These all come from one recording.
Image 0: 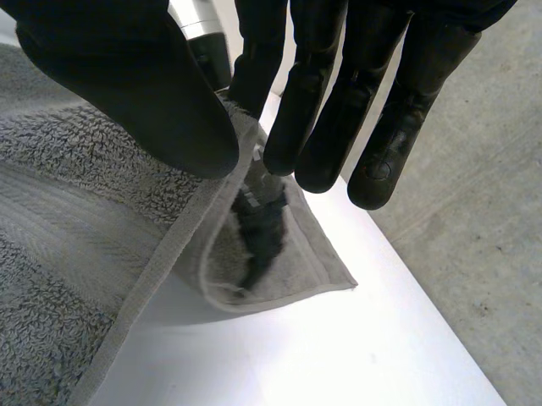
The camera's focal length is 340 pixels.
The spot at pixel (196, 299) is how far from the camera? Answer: 0.292 m
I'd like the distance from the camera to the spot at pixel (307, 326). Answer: 0.370 m
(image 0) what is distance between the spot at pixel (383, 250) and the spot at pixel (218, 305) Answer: 0.491 m
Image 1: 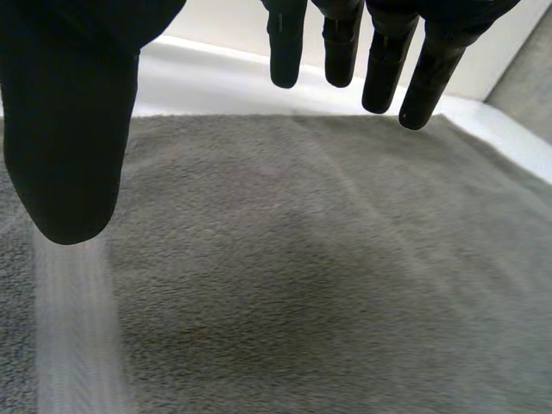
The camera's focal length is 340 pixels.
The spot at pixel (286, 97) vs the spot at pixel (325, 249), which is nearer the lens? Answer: the spot at pixel (325, 249)
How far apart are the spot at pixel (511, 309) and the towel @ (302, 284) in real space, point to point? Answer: 0.169 m
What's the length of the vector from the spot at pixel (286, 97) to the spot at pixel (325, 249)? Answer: 0.290 m
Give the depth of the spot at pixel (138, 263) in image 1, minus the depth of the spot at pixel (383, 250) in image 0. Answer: -0.502 m
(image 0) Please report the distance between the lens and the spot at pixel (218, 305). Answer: 0.305 m
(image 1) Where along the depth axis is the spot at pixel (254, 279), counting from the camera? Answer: 0.214 m
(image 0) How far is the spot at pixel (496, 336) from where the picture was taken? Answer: 0.618 m
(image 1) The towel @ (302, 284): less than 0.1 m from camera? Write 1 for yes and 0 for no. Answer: 0
